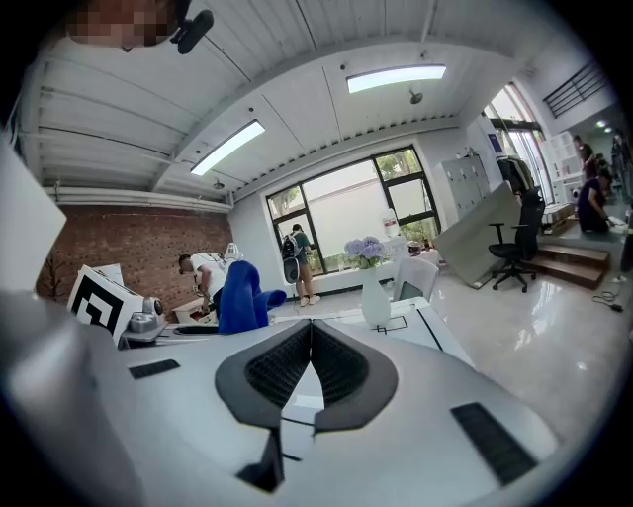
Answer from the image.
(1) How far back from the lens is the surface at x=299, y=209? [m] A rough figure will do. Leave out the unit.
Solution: 3.35
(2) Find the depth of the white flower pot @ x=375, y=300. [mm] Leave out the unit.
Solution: 462
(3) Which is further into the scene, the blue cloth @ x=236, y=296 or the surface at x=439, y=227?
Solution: surface at x=439, y=227
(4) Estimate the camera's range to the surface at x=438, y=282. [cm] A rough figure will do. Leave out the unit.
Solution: 193
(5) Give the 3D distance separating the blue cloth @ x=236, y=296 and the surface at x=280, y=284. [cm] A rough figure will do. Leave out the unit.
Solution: 339
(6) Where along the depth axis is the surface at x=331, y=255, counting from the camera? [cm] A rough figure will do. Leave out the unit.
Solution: 329
